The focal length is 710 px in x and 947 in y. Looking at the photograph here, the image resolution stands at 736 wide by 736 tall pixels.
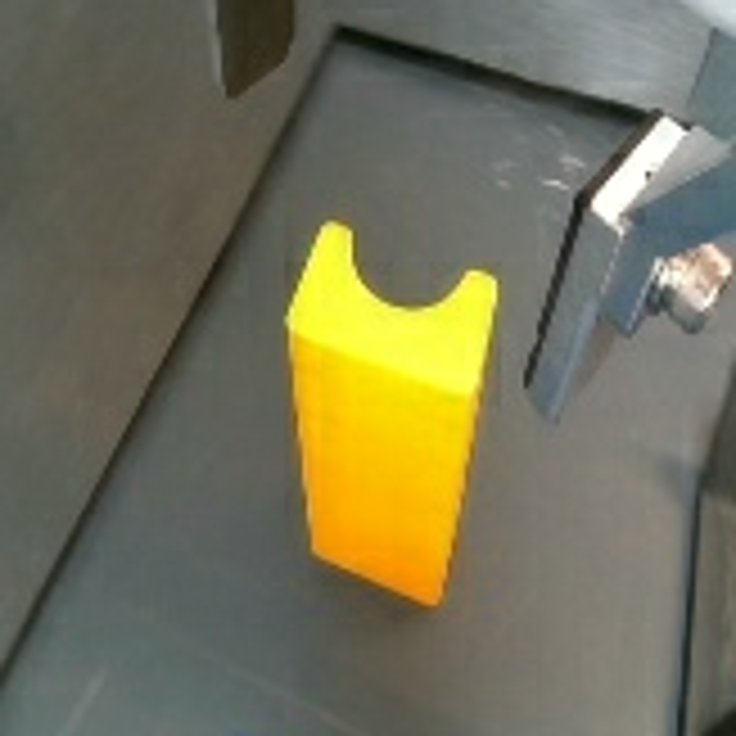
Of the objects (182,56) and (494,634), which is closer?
(494,634)

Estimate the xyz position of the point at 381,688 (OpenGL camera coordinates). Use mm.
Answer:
(4, -79, -235)

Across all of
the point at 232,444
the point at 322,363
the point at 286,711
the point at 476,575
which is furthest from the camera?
the point at 232,444

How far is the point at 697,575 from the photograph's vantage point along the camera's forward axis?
246 mm

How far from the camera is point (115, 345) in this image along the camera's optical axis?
0.877 feet

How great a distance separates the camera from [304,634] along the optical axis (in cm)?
24.3

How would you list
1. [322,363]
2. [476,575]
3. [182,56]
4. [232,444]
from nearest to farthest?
[322,363] → [476,575] → [232,444] → [182,56]

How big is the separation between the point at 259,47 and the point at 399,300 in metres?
0.166

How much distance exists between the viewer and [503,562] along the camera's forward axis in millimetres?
255

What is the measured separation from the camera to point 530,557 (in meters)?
0.255

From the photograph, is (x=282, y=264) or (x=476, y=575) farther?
(x=282, y=264)

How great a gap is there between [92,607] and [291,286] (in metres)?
0.127

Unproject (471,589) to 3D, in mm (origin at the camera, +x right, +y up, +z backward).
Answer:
(36, -58, -250)

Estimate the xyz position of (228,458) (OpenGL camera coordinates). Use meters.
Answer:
(-0.054, -0.026, -0.272)

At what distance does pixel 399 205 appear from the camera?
33.0 cm

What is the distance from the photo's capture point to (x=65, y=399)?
0.824 ft

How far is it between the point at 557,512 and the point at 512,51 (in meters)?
0.184

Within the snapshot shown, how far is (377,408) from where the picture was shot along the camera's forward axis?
0.182 meters

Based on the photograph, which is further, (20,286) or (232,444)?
(232,444)

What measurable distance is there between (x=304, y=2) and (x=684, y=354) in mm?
225

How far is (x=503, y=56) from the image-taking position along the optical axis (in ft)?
1.170

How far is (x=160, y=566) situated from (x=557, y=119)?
24.8 cm

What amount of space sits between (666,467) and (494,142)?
14.5 cm
